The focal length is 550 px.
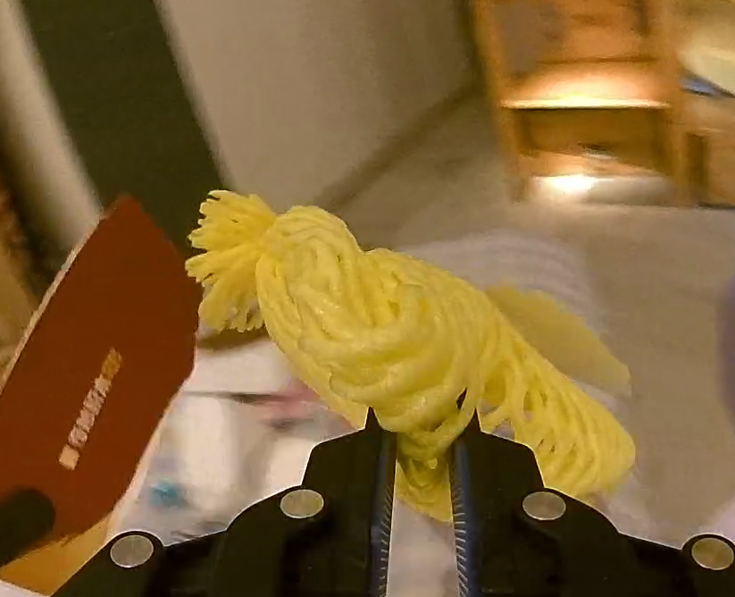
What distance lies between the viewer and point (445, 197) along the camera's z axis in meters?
1.608

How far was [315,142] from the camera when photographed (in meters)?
1.680

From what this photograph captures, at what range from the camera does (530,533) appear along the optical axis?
7.7 centimetres

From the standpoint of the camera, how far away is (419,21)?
2048 mm

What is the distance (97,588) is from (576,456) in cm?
11.0

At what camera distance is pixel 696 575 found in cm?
6.2

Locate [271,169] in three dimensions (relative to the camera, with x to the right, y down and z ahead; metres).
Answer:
(-0.281, -0.370, 1.554)

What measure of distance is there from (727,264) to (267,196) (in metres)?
1.210

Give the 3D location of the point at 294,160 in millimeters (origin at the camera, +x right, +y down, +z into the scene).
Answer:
(-225, -413, 1620)

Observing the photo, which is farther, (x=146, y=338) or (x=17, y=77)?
(x=17, y=77)

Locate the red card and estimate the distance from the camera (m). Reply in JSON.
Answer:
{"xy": [93, 371], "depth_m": 0.199}

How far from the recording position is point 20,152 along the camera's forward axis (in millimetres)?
1215

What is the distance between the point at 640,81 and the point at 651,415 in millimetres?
898

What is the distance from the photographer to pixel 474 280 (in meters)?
0.456

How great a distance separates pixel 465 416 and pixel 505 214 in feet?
4.491

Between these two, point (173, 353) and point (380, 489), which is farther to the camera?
point (173, 353)

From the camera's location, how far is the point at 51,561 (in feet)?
0.575

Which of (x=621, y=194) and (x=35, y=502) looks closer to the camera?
(x=35, y=502)

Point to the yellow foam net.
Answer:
[405, 344]
